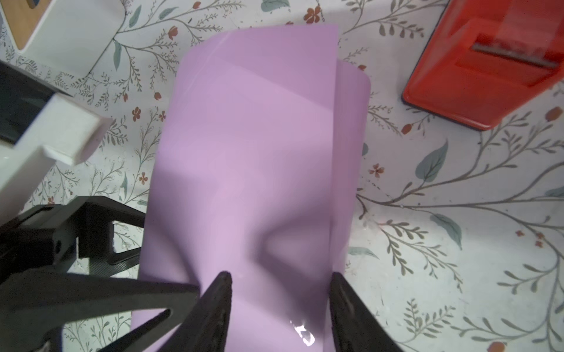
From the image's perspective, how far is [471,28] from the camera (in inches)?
3.62

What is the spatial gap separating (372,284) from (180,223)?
0.502ft

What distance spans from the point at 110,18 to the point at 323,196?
0.357 m

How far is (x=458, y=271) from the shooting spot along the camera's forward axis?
14.3 cm

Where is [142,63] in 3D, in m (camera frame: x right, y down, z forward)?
(-0.178, -0.133, 0.256)

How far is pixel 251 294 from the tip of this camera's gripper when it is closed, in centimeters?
2.3

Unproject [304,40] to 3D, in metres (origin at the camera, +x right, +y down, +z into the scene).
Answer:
(0.012, -0.062, 0.099)

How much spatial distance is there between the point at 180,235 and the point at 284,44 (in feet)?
0.398

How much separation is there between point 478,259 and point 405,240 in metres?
0.046

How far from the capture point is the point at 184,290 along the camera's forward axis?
11.6cm

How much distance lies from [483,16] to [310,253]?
0.492 ft

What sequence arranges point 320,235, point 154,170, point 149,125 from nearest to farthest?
point 320,235
point 154,170
point 149,125

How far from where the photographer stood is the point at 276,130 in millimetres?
104

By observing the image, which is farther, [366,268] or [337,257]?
[366,268]

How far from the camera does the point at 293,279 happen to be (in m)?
0.100

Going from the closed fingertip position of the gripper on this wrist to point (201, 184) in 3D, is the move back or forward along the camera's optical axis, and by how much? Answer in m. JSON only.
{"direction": "forward", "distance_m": 0.024}

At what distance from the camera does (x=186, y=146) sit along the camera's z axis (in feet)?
0.407

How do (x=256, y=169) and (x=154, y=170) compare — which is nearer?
(x=256, y=169)

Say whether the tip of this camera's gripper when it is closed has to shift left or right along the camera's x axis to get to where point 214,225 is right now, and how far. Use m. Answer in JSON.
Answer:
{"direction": "left", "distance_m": 0.039}

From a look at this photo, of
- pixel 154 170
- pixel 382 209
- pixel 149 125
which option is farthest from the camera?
pixel 149 125

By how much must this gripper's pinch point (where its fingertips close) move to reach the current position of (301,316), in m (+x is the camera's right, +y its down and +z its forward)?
(0.010, 0.016, 0.003)

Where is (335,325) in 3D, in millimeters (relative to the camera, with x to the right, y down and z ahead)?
(25, 64, 88)

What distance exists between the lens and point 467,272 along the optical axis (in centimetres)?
14.1

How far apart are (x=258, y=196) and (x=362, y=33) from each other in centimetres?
16.5

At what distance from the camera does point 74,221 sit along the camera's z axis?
13.6 centimetres

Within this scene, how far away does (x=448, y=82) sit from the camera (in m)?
0.117

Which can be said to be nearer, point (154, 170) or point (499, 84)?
point (499, 84)
